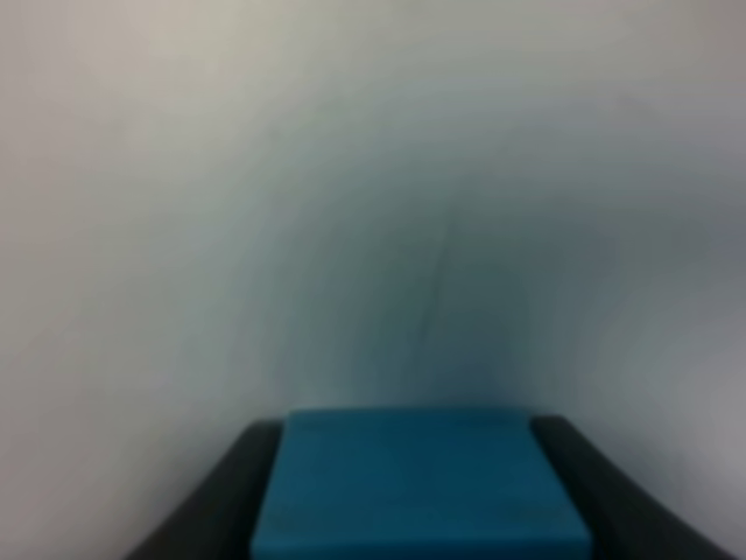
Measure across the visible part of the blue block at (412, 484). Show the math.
Actual size ≈ 4.4 cm
Edge pixels: (269, 484), (561, 484)
Size in the image = 561 − 269 = 292 px
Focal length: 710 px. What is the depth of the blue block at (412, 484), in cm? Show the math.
Distance from the camera = focal length × actual size ÷ size in the image = 710 × 4.4 ÷ 292 = 10.7 cm
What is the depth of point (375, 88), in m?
0.114
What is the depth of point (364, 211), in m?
0.119
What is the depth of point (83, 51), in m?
0.110
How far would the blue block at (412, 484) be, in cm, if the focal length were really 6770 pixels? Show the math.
Distance from the camera = focal length × actual size ÷ size in the image = 6770 × 4.4 ÷ 292 = 102.0 cm
